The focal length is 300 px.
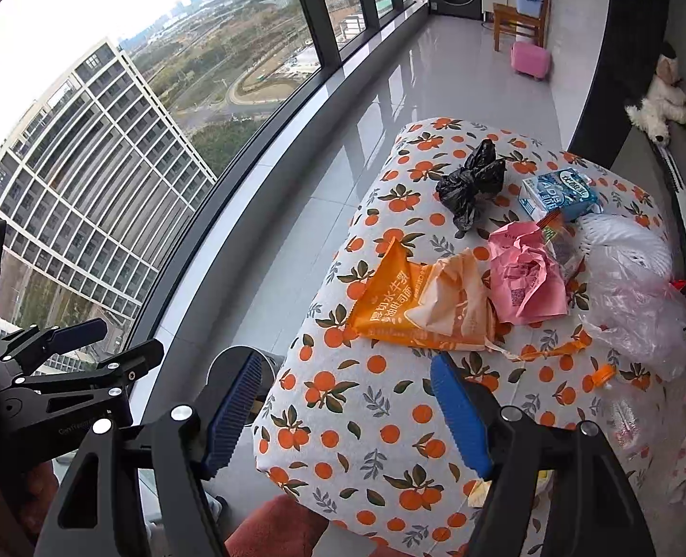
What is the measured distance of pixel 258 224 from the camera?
1182 millimetres

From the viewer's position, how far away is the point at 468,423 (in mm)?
86

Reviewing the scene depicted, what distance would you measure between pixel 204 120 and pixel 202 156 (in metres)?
0.16

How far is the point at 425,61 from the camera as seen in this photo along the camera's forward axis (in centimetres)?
168.0

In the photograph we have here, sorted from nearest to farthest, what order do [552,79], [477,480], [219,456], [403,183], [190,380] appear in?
[219,456]
[477,480]
[403,183]
[190,380]
[552,79]

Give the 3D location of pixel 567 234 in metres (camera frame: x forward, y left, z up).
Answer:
(0.261, -0.255, 0.052)

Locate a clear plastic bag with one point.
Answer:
[628, 284]

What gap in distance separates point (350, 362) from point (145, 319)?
992mm

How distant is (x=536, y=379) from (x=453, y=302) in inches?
5.30

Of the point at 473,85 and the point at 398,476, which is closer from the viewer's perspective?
the point at 398,476

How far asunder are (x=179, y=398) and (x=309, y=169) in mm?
1184

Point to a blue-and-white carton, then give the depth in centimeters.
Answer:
(561,195), 29.3 centimeters

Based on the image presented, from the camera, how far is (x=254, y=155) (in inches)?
46.54

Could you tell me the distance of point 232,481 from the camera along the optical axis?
0.83m

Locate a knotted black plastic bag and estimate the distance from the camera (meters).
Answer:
(470, 183), 0.326 meters

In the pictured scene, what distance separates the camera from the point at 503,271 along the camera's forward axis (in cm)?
29.8

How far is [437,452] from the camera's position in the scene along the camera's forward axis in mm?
249

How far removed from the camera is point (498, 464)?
0.06 meters

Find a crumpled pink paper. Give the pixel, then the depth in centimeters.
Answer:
[528,274], 27.7 centimeters

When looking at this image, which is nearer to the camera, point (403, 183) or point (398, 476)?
point (398, 476)

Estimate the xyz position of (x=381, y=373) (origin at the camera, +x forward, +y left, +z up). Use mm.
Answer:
(302, -42, -101)

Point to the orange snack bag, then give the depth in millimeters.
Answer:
(422, 302), 273 millimeters
